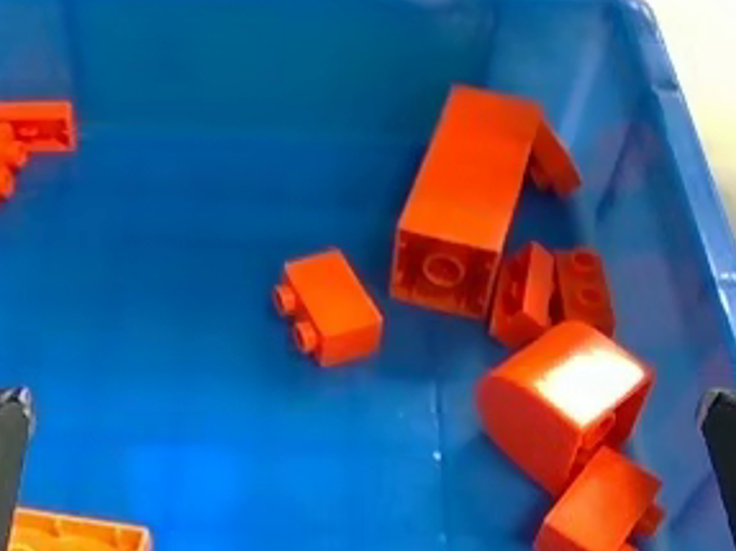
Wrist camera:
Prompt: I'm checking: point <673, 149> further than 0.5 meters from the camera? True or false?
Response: false

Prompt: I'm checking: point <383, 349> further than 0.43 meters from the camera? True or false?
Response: false

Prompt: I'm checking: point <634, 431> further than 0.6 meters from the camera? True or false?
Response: false

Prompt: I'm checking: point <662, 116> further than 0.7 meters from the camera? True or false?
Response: false

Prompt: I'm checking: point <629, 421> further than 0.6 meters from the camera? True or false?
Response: false

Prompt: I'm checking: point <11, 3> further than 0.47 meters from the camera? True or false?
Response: false

